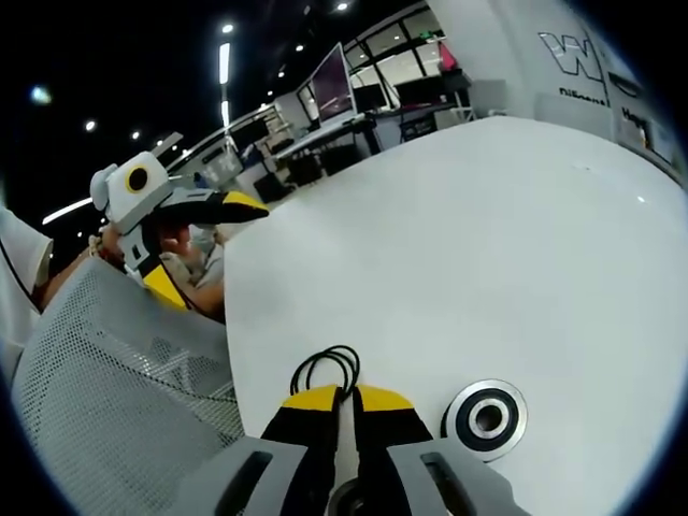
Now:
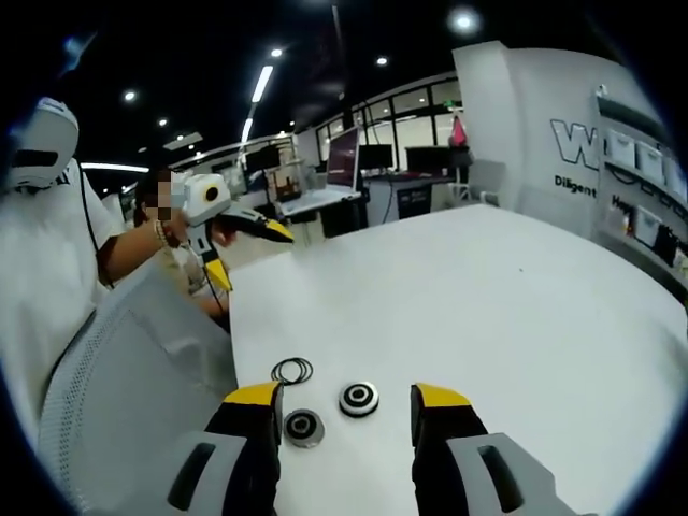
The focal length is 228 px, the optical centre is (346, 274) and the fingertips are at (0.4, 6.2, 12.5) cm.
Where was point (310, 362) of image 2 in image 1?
[353, 350]
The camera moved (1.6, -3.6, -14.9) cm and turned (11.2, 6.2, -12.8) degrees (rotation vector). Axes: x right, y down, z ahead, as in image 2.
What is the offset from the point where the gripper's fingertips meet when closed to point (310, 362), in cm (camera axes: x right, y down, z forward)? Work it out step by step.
Match in image 1: (353, 350)
Lens distortion: too large to triangulate
Estimated depth ≈ 28.4 cm
Right of the camera ≈ -4.9 cm
Down from the camera ≈ 11.8 cm
From the fingertips = (right, down, depth) − fingertips = (-4.9, 11.8, 28.4) − (0.4, 6.2, 12.5) = (-5.3, 5.6, 15.9) cm
Between the fingers? no
